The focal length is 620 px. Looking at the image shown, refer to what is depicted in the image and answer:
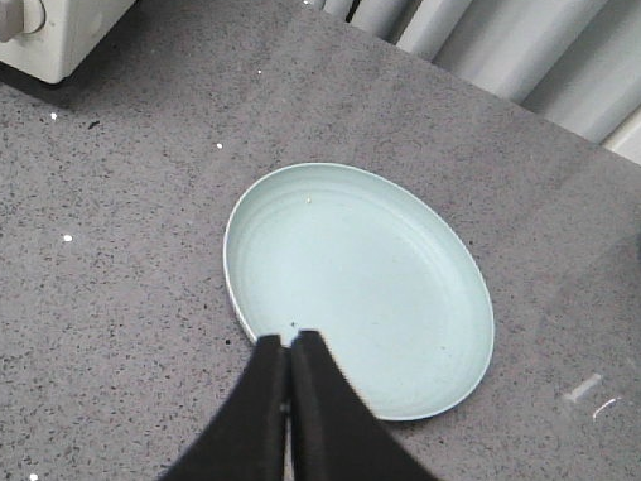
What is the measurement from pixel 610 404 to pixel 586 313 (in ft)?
0.260

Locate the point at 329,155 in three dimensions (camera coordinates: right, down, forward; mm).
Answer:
(8, -72, 520)

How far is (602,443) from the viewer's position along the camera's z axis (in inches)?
17.72

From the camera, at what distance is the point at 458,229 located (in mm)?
528

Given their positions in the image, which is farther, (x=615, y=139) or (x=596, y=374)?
(x=615, y=139)

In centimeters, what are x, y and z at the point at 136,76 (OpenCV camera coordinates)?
(-14.7, -13.1, 48.6)

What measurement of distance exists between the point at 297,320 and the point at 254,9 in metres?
0.347

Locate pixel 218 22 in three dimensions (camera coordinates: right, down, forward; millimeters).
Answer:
(-95, -205, 570)

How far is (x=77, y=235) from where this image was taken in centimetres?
38.4

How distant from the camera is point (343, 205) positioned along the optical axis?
480mm

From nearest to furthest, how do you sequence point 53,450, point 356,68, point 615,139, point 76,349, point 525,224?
point 53,450 → point 76,349 → point 525,224 → point 356,68 → point 615,139

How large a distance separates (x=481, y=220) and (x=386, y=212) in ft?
0.348

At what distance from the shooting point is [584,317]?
0.524 meters

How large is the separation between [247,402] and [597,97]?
707 millimetres

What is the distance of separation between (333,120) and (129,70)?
18.0 centimetres

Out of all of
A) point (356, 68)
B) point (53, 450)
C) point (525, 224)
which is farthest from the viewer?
point (356, 68)

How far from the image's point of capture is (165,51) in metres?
0.517

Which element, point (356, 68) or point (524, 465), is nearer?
point (524, 465)

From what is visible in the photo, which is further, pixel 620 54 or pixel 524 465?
pixel 620 54

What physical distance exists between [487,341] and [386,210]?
0.412ft

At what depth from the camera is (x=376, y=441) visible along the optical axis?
0.257 ft

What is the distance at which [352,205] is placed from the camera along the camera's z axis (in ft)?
1.586

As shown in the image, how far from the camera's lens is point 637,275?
1.922 feet
